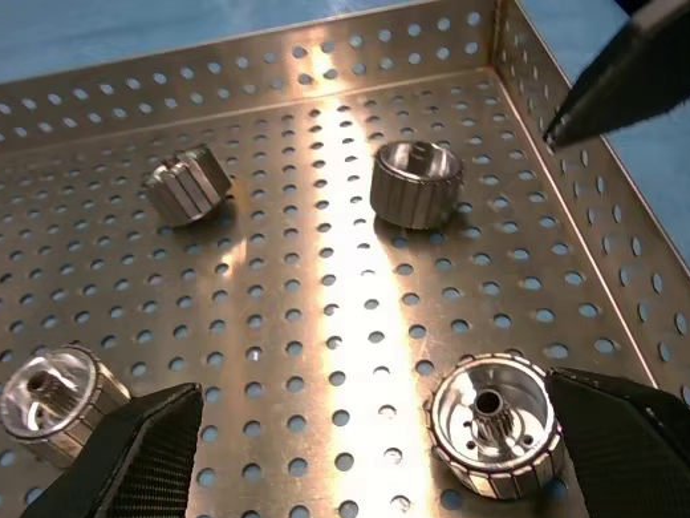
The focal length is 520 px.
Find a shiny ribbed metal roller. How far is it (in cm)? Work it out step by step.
Pixel: (417, 179)
Endpoints: (372, 179), (458, 190)
Apparent size = sqrt((458 - 372)^2 + (190 - 179)^2) = 87 px
Real size: about 3.4 cm
Distance = focal length * real size / apparent size = 520 * 3.4 / 87 = 20.3 cm
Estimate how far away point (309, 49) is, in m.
0.264
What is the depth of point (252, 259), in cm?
22.2
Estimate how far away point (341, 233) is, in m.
0.223
